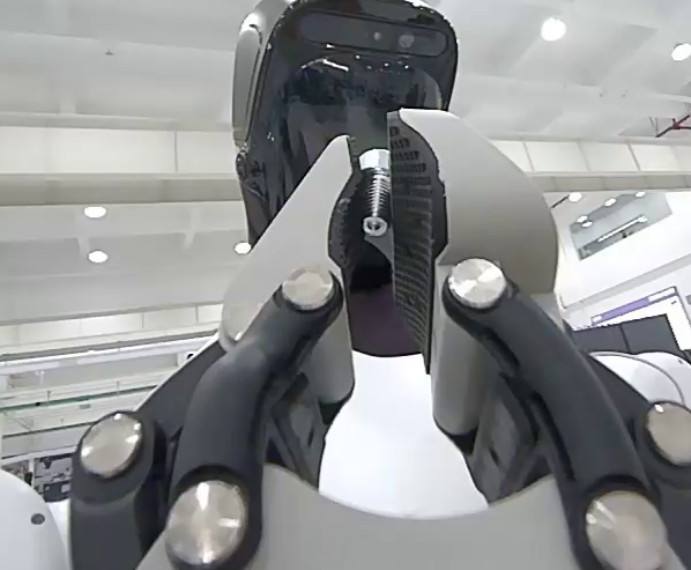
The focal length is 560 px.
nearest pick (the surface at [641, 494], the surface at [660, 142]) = The surface at [641, 494]
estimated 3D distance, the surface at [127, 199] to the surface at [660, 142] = 5.09 m
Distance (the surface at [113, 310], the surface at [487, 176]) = 6.19 m
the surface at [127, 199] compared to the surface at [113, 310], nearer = The surface at [127, 199]
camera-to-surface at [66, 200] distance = 4.31 m
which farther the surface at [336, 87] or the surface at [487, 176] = The surface at [336, 87]
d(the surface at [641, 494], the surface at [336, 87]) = 0.34 m
